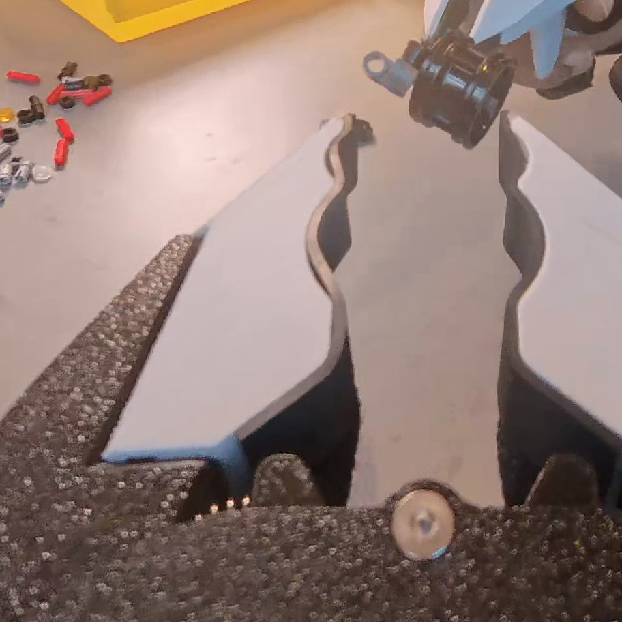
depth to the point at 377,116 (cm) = 32.3
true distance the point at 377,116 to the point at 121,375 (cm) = 28.0
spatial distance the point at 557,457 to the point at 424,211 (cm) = 23.2
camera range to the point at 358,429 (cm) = 22.2
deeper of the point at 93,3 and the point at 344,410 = point at 93,3
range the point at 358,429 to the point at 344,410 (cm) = 14.4
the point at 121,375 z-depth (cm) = 8.1
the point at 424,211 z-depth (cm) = 28.1
